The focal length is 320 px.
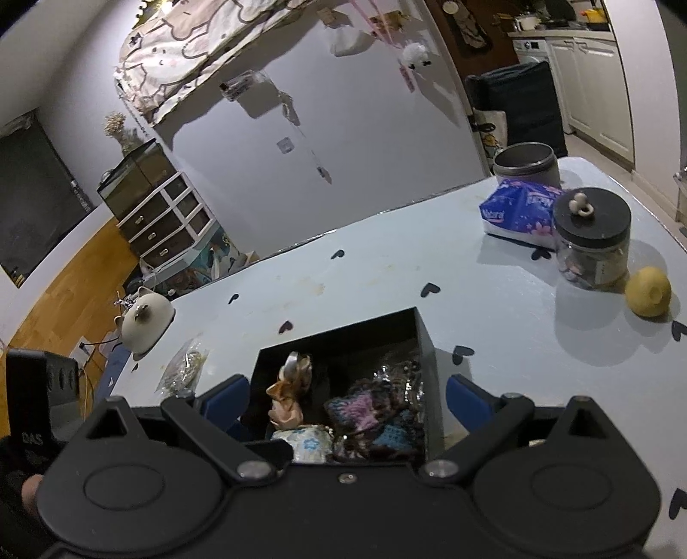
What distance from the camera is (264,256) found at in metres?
1.510

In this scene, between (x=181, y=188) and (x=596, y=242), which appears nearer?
(x=596, y=242)

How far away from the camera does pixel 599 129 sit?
1464 millimetres

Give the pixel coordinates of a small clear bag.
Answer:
(185, 366)

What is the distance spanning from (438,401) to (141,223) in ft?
4.473

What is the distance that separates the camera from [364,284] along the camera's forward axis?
501 mm

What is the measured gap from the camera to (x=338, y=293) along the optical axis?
51.9 centimetres

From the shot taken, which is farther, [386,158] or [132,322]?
[386,158]

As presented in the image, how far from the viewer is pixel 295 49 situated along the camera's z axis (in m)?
0.860

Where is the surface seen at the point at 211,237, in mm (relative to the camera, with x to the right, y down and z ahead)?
(-626, -276, 1330)

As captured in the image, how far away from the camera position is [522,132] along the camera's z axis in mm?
1016

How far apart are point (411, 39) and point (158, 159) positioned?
1.111m

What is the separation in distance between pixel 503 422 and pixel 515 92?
1.312 metres

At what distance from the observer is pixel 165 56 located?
813 mm

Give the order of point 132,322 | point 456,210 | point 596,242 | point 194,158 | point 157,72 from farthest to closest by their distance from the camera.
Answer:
point 194,158 > point 157,72 > point 132,322 > point 456,210 > point 596,242

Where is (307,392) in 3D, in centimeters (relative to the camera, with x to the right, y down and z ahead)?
(-5.1, 11.0, 36.3)

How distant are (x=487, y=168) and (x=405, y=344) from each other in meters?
1.120

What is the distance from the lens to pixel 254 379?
0.356m
